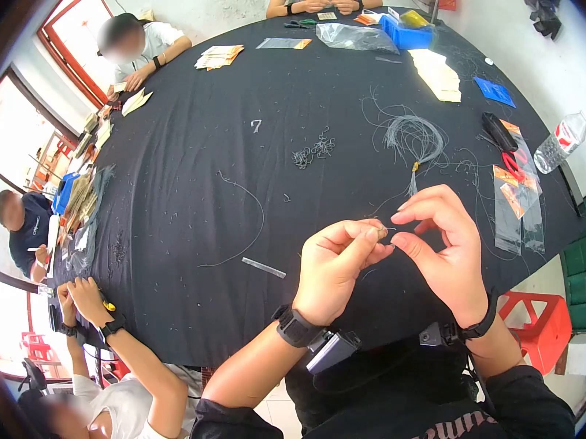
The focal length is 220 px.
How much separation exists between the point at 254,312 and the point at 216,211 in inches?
7.29

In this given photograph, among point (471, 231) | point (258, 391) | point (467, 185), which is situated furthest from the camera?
point (467, 185)

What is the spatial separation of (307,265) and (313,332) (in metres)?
0.073

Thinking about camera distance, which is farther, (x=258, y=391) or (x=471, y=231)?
(x=258, y=391)

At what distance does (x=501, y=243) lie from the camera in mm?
259

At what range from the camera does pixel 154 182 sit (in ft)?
1.459

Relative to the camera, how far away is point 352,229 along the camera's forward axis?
0.744ft

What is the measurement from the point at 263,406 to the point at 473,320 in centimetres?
114.0

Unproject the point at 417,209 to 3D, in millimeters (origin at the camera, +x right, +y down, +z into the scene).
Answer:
(112, -10, 180)

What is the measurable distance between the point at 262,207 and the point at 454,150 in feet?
1.242

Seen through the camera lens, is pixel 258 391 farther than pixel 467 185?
No

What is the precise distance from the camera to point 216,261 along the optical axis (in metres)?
0.348

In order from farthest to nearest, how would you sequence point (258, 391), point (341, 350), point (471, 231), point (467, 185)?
1. point (467, 185)
2. point (258, 391)
3. point (341, 350)
4. point (471, 231)

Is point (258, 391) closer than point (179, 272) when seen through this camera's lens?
Yes

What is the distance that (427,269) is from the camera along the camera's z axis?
0.594 feet

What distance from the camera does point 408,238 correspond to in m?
0.188

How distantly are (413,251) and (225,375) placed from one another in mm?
269

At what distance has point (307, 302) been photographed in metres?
0.220

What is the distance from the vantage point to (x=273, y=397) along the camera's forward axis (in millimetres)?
894

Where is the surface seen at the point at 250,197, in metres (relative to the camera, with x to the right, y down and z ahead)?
(-0.073, -0.038, 0.377)

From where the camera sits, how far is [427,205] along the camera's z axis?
0.174m

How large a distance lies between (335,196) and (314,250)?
141 mm

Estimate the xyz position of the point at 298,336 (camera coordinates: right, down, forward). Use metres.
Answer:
(0.004, 0.123, 0.214)
